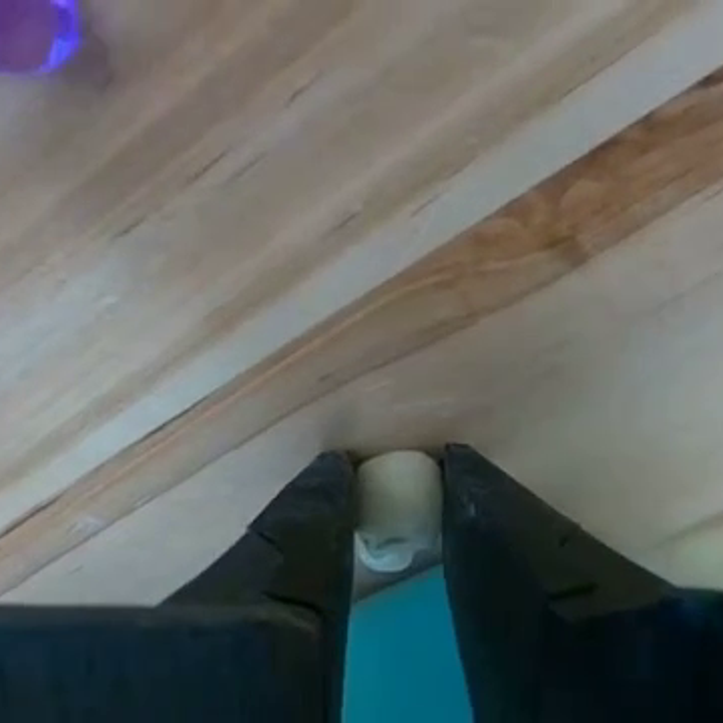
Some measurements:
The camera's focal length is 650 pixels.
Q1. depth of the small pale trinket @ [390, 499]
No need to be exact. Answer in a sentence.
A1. I'd say 4in.

